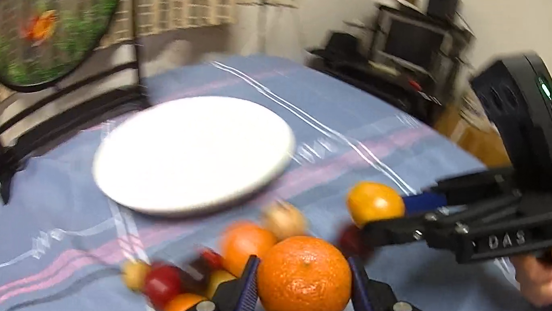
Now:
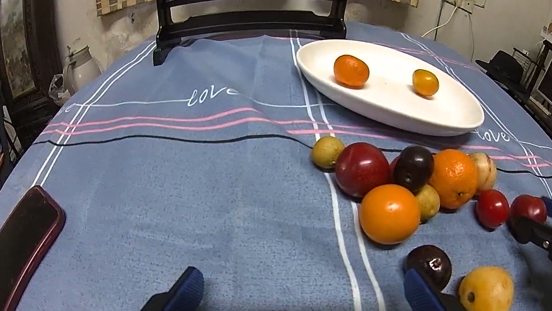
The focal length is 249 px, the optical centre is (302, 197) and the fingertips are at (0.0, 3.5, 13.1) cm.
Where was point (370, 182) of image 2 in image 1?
[167, 300]
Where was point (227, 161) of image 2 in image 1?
out of view
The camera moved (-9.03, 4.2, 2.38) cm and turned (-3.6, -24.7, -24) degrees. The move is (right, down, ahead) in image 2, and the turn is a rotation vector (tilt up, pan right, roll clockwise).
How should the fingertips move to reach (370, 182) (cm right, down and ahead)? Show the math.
Match in image 1: (167, 300)
Lens distortion: too large to triangulate
Depth by eye: about 15.5 cm
Right of the camera = (x - centre x) * depth / focal length = (370 - 302) * 15.5 / 249 = 4.2 cm
Down from the camera = (y - centre y) * depth / focal length = (182 - 197) * 15.5 / 249 = -0.9 cm
From the fingertips = (right, down, depth) - fingertips = (4.2, -0.9, 15.5) - (0.0, 3.5, 13.1) = (4.2, -4.4, 2.4) cm
If I closed now, would that point be between the fingertips? no
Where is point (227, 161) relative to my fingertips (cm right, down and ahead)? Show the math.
Match in image 1: out of view, so can't triangulate
Depth by eye: about 18.7 cm
Right of the camera: about -5.9 cm
Down from the camera: about -2.9 cm
From the fingertips = (right, down, depth) - fingertips = (-5.9, -2.9, 18.7) - (0.0, 3.5, 13.1) = (-5.9, -6.4, 5.6) cm
If I closed now, would that point be between the fingertips? no
